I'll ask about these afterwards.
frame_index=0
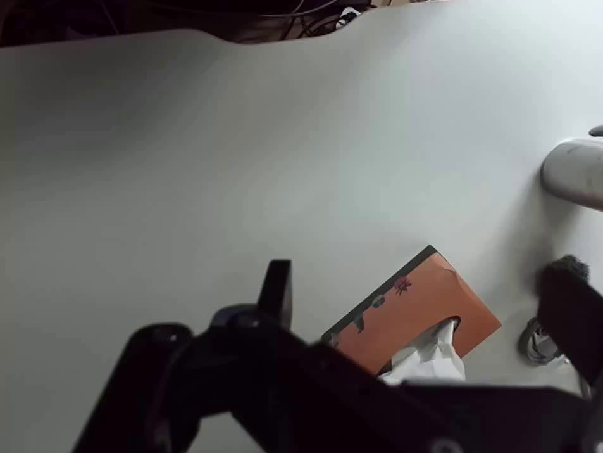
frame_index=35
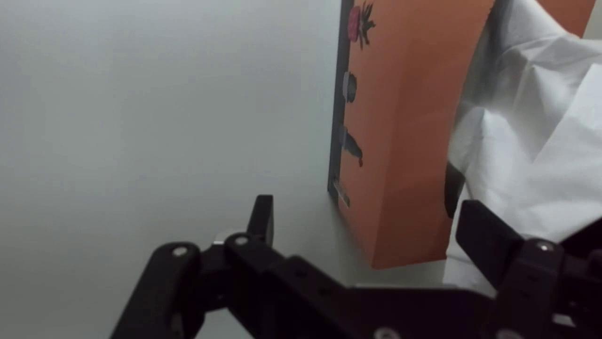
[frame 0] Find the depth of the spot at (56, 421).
79.8 centimeters

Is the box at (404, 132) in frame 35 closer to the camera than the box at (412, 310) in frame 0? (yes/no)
yes

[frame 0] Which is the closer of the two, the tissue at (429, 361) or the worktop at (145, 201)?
the tissue

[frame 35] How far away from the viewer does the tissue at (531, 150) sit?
17.4 centimeters

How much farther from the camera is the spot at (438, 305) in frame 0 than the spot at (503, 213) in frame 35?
45.7 centimeters

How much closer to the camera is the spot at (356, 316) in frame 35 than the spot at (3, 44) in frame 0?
59.4 centimeters

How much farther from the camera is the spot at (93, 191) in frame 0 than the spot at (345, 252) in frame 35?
28.7 centimeters

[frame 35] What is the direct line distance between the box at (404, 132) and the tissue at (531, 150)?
6.5 centimeters

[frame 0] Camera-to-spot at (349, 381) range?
8.7 centimeters

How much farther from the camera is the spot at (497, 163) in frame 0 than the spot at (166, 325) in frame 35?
63.7 centimeters

